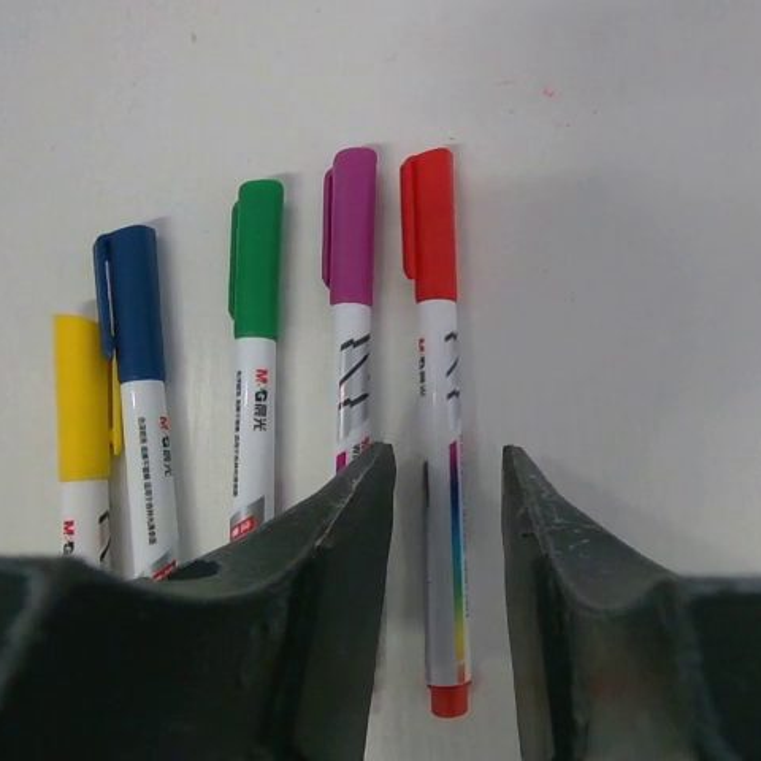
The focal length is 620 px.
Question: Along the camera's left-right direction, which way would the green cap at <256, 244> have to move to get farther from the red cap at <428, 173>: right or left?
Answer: left

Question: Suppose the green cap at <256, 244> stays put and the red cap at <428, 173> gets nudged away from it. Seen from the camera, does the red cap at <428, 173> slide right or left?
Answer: right

